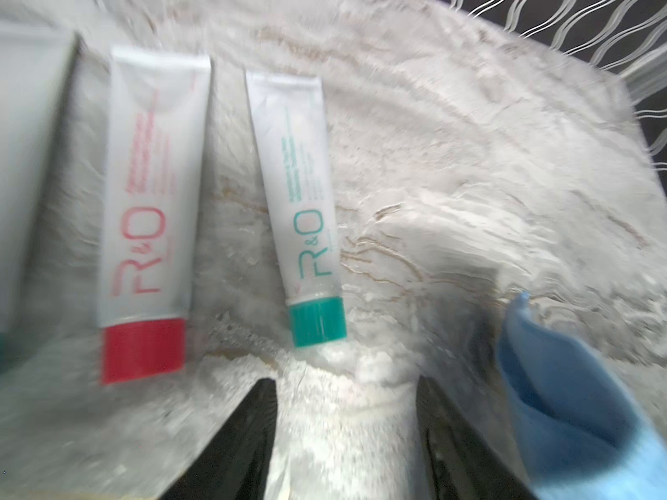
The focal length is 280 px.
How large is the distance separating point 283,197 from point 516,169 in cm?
22.1

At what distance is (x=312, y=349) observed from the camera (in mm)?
158

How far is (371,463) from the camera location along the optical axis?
154 millimetres

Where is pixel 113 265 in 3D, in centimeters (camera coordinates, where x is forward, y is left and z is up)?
(11.7, 8.7, -0.5)

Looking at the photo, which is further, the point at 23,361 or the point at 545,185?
the point at 545,185

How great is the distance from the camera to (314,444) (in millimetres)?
148

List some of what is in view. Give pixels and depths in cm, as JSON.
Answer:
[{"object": "teal tube", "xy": [296, 194], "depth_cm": 15.3}, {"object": "red tube", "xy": [149, 207], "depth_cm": 12.8}]

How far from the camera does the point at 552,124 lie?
28.1 cm

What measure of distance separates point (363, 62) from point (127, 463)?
0.267 meters

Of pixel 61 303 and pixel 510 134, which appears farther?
pixel 510 134

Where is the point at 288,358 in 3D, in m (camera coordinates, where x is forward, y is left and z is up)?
(0.154, 0.024, -0.054)

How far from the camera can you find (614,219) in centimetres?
27.8

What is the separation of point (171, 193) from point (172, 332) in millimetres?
58

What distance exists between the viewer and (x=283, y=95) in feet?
0.588

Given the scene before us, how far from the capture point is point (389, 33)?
23.5 centimetres

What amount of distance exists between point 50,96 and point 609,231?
0.443 meters

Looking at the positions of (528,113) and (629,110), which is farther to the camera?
(629,110)

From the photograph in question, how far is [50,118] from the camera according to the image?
0.138 metres
